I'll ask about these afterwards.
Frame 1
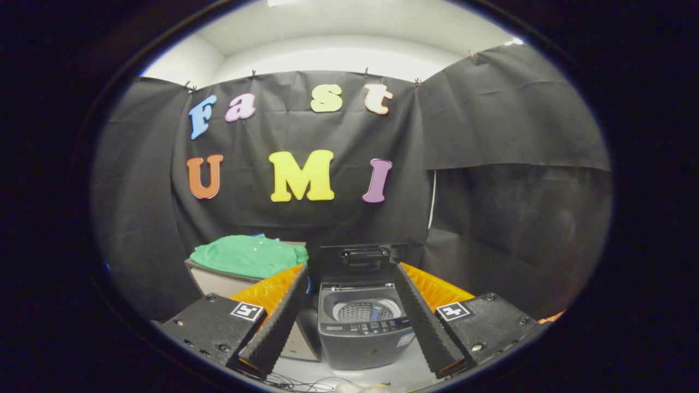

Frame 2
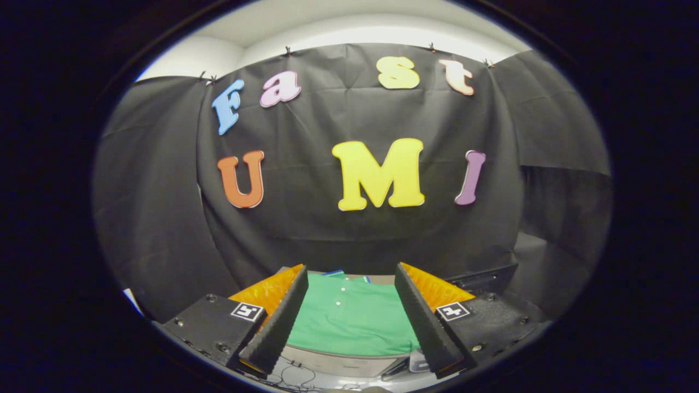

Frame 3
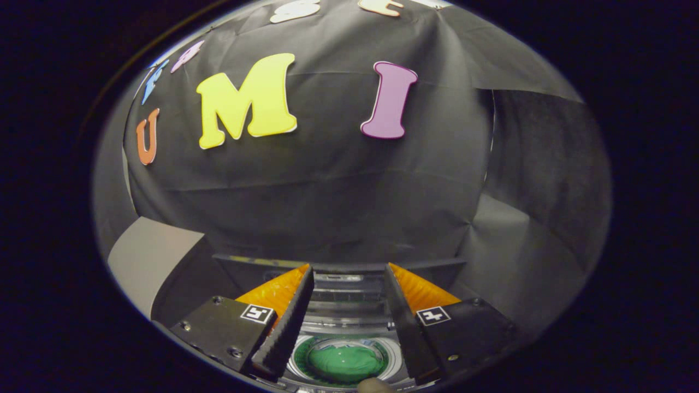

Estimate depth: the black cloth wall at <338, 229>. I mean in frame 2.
75.9cm
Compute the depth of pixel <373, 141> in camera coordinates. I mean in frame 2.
64.1cm
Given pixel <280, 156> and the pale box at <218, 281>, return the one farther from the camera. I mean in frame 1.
pixel <280, 156>
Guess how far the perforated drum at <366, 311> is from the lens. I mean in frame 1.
64.4cm
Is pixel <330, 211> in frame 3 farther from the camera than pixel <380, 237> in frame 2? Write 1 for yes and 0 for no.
0
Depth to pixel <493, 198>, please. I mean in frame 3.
42.9cm
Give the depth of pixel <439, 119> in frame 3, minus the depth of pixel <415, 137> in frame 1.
-53.1cm
